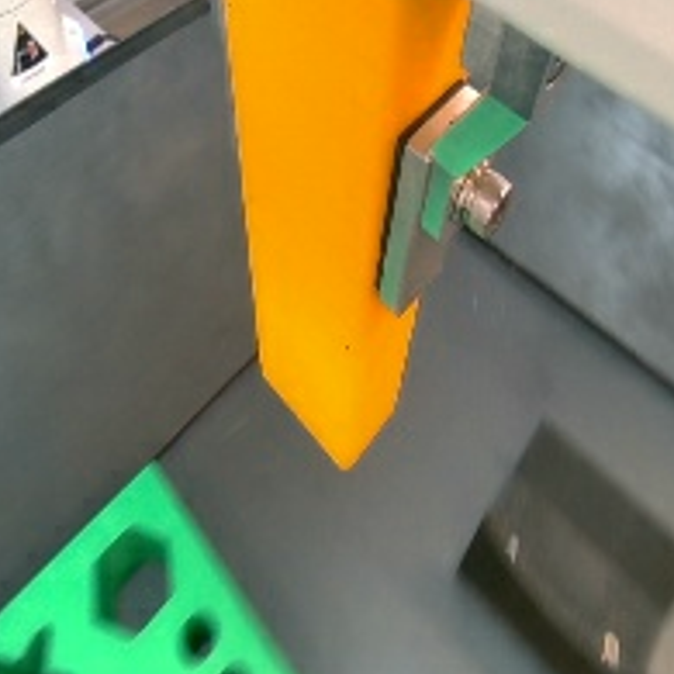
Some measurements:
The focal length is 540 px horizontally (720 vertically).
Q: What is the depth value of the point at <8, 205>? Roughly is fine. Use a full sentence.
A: Seen from the camera, the point at <8, 205> lies at a depth of 352 millimetres.
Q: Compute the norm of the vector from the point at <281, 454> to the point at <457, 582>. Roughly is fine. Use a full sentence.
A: The Euclidean distance from the point at <281, 454> to the point at <457, 582> measures 149 millimetres.
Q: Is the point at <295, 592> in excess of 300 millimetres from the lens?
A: Yes.
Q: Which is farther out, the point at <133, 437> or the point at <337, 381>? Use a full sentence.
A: Seen from the camera, of the point at <133, 437> and the point at <337, 381> the further one is the point at <133, 437>.
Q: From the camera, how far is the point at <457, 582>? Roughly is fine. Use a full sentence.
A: The distance from the camera to the point at <457, 582> is 400 millimetres.
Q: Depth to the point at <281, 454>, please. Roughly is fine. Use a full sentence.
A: The distance between the camera and the point at <281, 454> comes out to 436 millimetres.
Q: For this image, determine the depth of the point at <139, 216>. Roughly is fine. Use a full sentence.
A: The depth at the point at <139, 216> is 405 millimetres.
